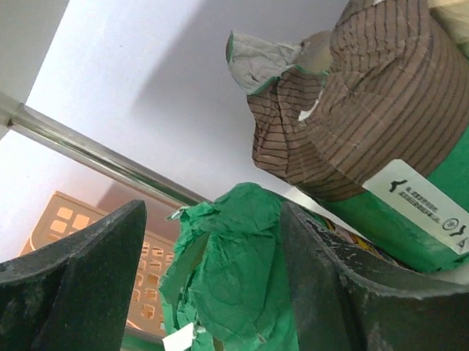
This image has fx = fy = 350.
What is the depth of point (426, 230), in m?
0.170
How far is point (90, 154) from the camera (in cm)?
31.3
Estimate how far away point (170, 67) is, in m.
0.379
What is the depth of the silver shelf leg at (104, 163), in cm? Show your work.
Physical size ≈ 2.3 cm
Endpoints: (100, 173), (111, 151)
Size in pixels = √((111 − 100)² + (173 − 151)²) = 25 px
Distance = focal length × physical size / size in pixels = 350 × 2.3 / 25 = 32.2 cm
